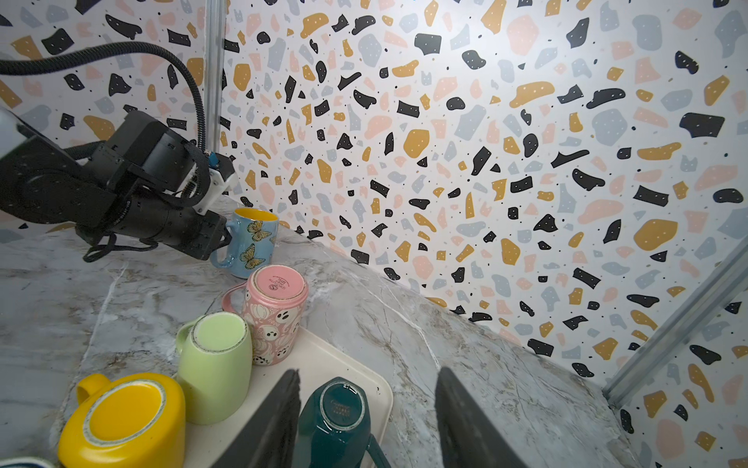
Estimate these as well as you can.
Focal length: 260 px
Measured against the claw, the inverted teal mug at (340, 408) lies left.
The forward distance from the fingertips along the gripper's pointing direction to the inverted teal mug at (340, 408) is 0.099 m.
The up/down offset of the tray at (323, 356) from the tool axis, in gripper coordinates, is 0.285 m down.
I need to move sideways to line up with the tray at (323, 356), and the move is 0.071 m left.
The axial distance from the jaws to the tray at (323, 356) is 0.245 m.
